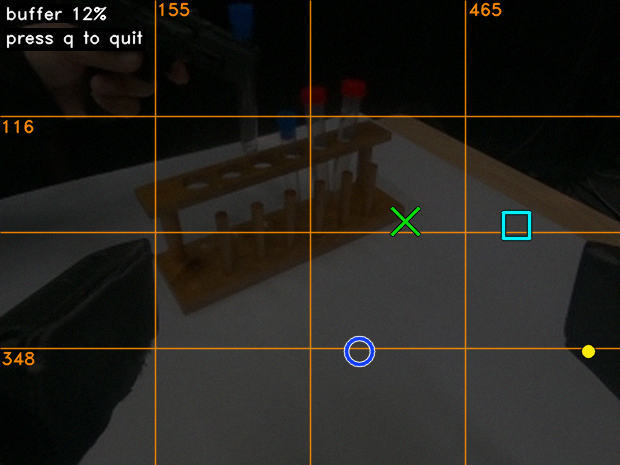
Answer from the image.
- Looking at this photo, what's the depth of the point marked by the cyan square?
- Roughly 433 millimeters.
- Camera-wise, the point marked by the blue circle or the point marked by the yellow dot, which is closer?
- The point marked by the yellow dot.
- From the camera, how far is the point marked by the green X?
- Roughly 437 millimeters.
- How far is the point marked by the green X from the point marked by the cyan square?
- Roughly 115 millimeters.
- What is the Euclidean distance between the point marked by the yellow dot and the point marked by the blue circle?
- Roughly 236 millimeters.
